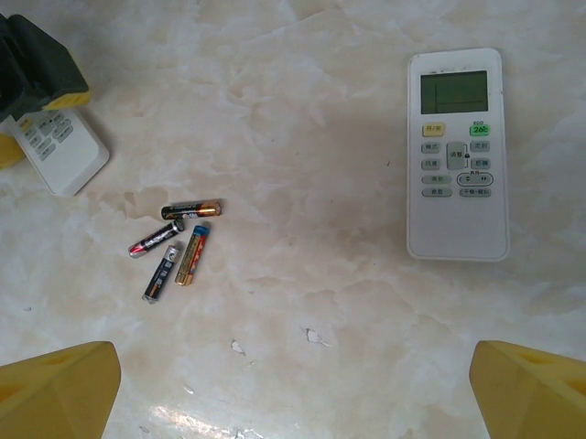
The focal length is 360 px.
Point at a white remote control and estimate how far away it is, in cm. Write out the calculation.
Location: (456, 155)
Edge pixels: (407, 155), (504, 155)
Size in pixels = 504 - 407 = 97 px
Physical size ~ 5.3 cm
Depth = focal length * physical size / size in pixels = 360 * 5.3 / 97 = 19.7 cm
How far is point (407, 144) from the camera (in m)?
0.220
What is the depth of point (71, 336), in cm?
26.8
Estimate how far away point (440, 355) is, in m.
0.206
